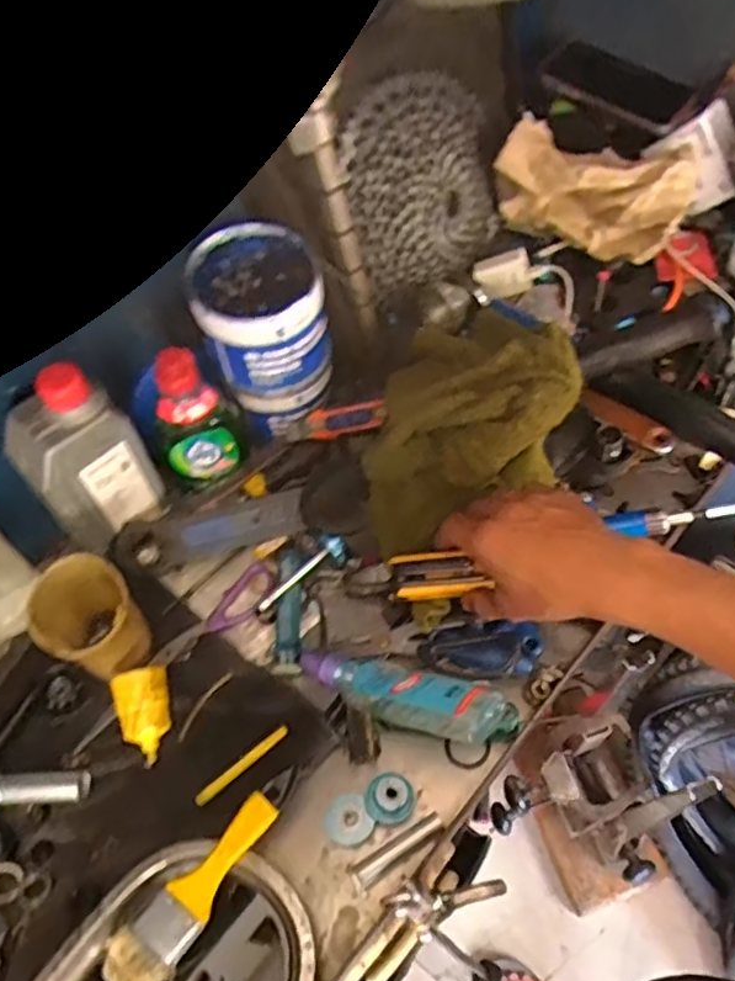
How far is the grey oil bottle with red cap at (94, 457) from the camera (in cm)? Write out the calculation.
Opposite edges: (40, 370), (156, 517)
Physical size ≈ 14.7 cm
Apparent size = sqrt((156 - 40)^2 + (517 - 370)^2) = 187 px
Focal length ≈ 710 px
Distance = focal length * physical size / apparent size = 710 * 14.7 / 187 = 55.8 cm
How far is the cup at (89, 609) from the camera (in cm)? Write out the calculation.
Opposite edges: (93, 554), (94, 677)
Physical size ≈ 9.4 cm
Apparent size = sqrt((94 - 93)^2 + (677 - 554)^2) = 123 px
Distance = focal length * physical size / apparent size = 710 * 9.4 / 123 = 54.3 cm
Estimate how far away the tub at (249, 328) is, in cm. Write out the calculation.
Opposite edges: (221, 228), (310, 412)
Physical size ≈ 17.3 cm
Apparent size = sqrt((310 - 221)^2 + (412 - 228)^2) = 204 px
Distance = focal length * physical size / apparent size = 710 * 17.3 / 204 = 60.2 cm
